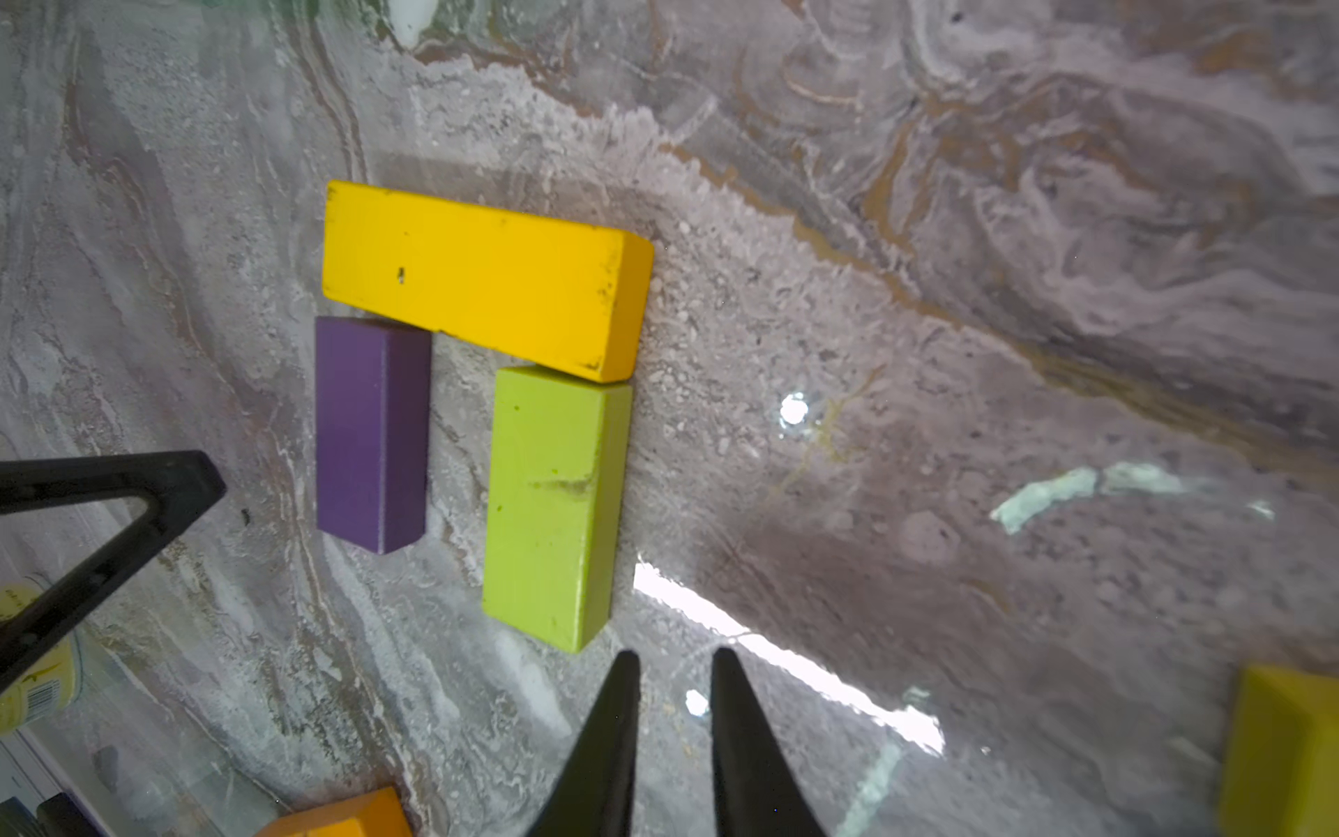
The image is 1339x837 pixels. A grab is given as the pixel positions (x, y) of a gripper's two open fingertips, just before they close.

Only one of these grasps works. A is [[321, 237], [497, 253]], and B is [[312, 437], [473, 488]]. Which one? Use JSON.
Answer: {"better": "B", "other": "finger_hits_object"}

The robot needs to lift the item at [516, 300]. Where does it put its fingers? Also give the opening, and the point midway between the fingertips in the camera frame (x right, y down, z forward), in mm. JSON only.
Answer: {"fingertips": [[489, 405], [669, 462]], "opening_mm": 53, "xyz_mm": [-24, 5, 118]}

